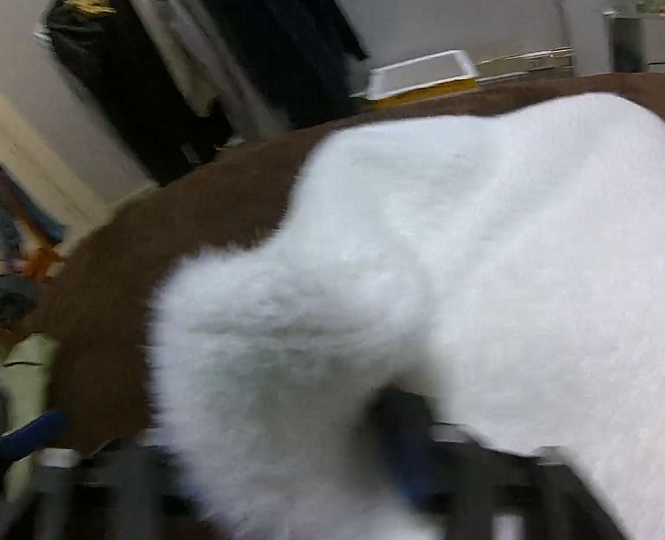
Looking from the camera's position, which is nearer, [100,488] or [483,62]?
[100,488]

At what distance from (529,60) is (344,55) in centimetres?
65.9

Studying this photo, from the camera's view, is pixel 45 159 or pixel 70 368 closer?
pixel 70 368

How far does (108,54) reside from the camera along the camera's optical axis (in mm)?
703

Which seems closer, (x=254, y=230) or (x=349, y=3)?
(x=254, y=230)

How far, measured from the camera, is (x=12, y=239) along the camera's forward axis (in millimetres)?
828

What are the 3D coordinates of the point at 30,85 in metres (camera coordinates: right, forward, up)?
(-1.318, 0.996, 0.846)

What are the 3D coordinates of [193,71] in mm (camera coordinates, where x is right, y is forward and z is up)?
(-311, 690, 463)

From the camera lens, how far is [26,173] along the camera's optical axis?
116.9 cm

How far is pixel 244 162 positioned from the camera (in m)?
0.448

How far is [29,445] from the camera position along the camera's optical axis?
15.3 centimetres

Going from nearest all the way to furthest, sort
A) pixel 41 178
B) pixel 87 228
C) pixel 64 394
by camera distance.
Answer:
pixel 64 394
pixel 41 178
pixel 87 228

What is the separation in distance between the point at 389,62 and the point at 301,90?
0.539 metres

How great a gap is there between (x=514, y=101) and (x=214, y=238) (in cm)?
35.4

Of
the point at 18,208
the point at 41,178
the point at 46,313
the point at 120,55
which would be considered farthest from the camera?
the point at 41,178

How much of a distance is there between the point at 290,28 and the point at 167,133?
48.4 centimetres

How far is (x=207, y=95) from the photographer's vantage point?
2.447 feet

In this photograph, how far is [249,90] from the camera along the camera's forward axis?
715 mm

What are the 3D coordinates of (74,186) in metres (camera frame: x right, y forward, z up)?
(-1.291, 1.431, 0.433)

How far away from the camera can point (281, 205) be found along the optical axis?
1.164 ft

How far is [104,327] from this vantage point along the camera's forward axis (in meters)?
0.365

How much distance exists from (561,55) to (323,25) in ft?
2.767

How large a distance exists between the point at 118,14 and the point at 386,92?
2.481 feet
